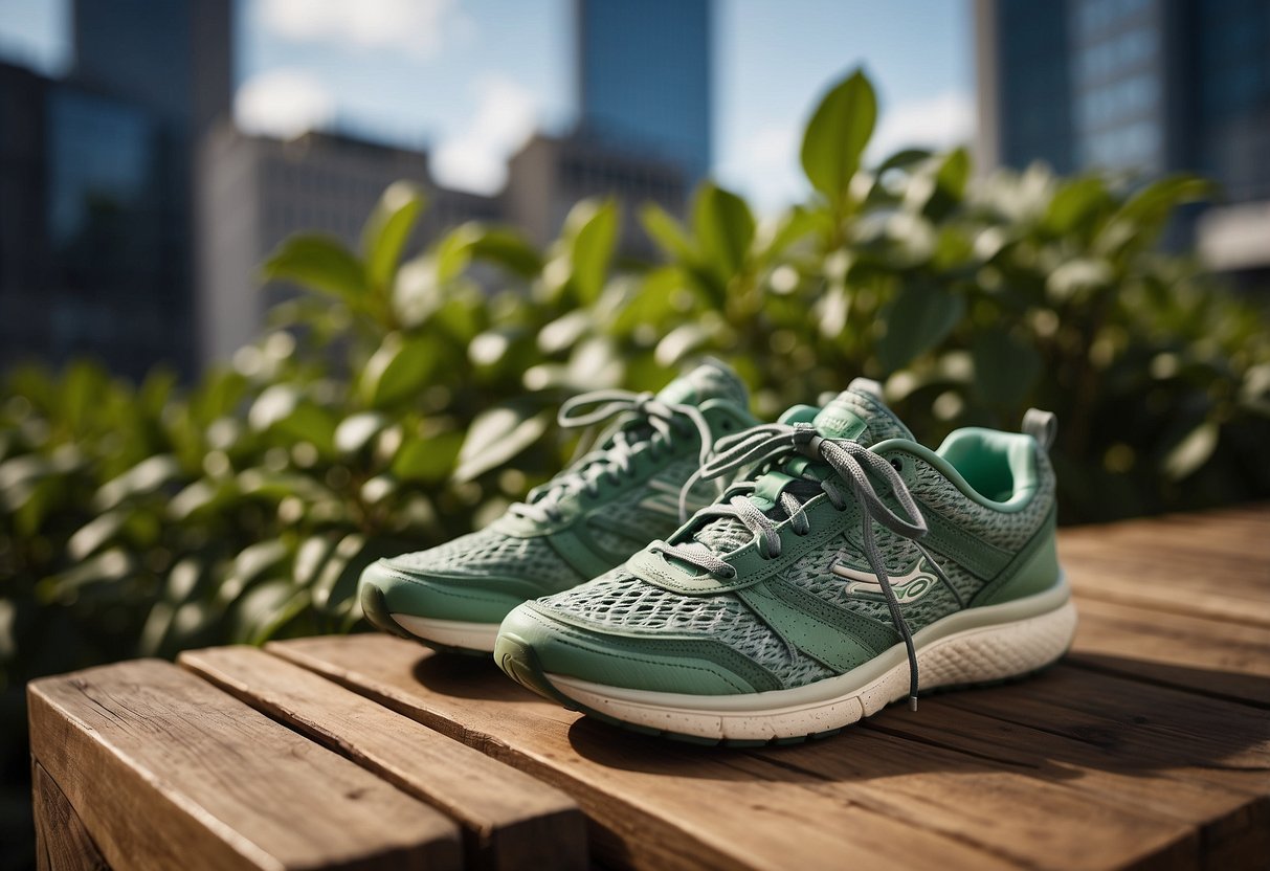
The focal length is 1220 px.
Input: Depth to the pair of running shoes, please. Tell me briefly.
Output: Estimated at 52.9 centimetres.
Input: distance camera the mesh sneaker upper at [809, 571]
Tell me briefly.
Output: 54.0 centimetres.
Input: Along the viewing direction, how far away is the white rubber midsole at [865, 685]? Tell me briefly.
Output: About 53.9 centimetres from the camera.
Input: Find the distance between the shoe toe cap at [619, 657] and the camera. Answer in a sentence.
Output: It's roughly 49.6 centimetres from the lens.
Input: Distance of the point at [781, 601] from the lens? Answer in a sentence.
Output: The depth is 52.9 centimetres.
Input: is the point at [802, 576] further away than 100 centimetres from cam
Answer yes or no.
Output: No.
Input: Looking at this photo, what's the depth of the point at [652, 662]? Tell me briefly.
Output: Approximately 49.8 centimetres.
